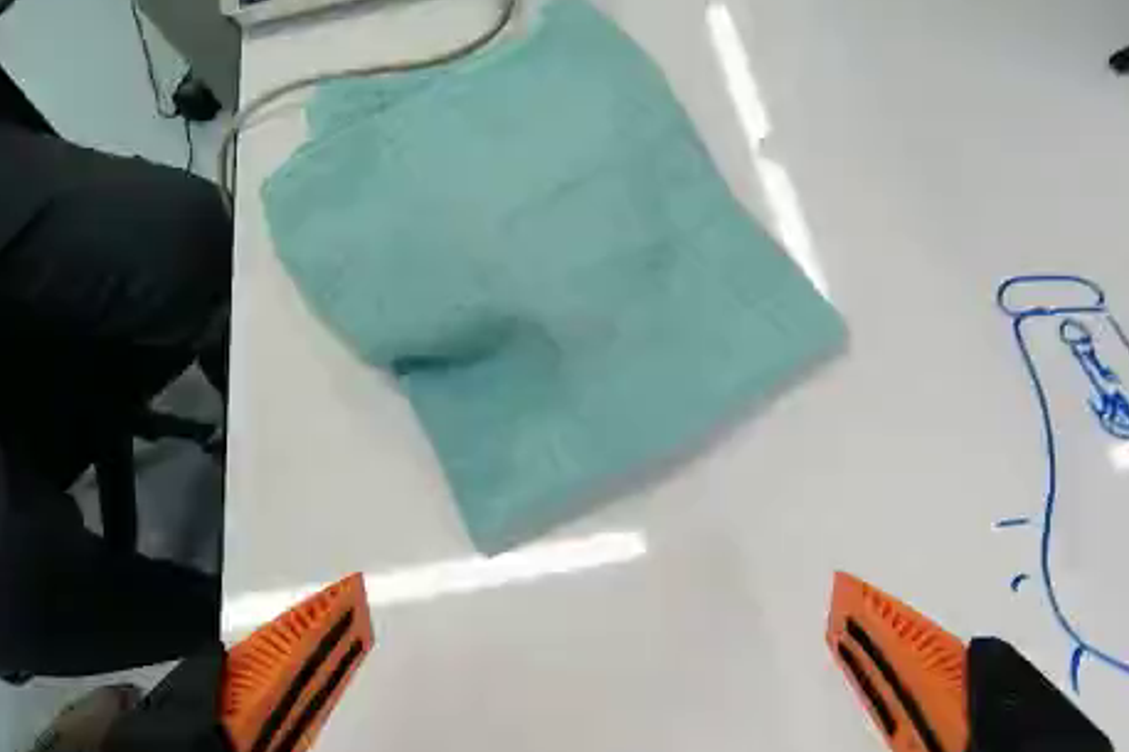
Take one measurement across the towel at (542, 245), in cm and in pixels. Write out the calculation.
Real size: about 17.3 cm
Endpoints: (374, 364), (698, 136)
Size in pixels = sqrt((698 - 374)^2 + (364 - 136)^2) = 396 px
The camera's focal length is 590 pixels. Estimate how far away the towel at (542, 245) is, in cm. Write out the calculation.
Depth = focal length * real size / size in pixels = 590 * 17.3 / 396 = 25.8 cm
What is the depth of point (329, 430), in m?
0.25
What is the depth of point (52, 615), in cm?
49.7
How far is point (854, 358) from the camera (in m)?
0.24
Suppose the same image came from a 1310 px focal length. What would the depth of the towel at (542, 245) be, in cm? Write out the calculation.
Depth = focal length * real size / size in pixels = 1310 * 17.3 / 396 = 57.2 cm
